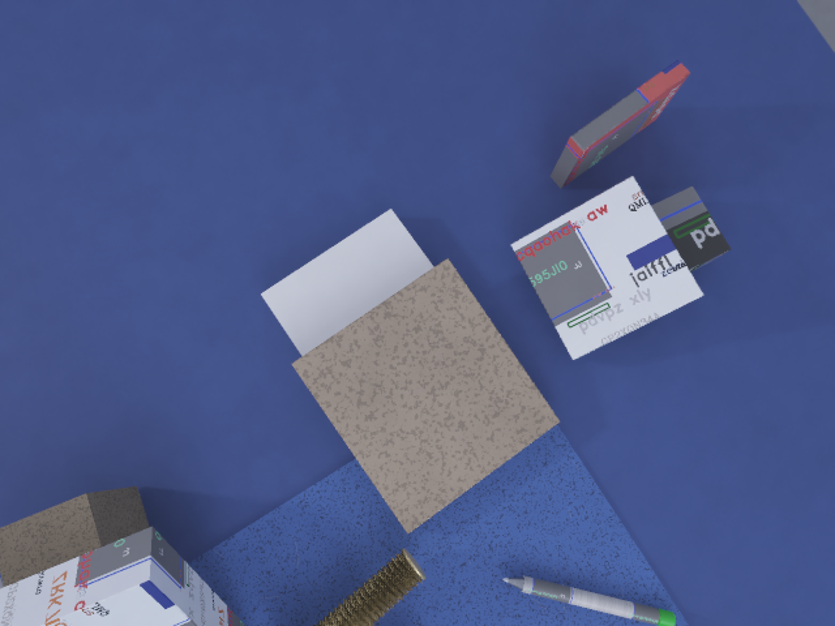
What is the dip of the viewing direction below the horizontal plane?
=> 78 degrees
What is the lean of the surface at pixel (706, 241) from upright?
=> 90 degrees
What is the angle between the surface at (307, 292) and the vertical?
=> 90 degrees
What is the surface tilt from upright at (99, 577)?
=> 50 degrees
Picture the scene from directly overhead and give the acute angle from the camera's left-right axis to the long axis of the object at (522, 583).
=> 13 degrees
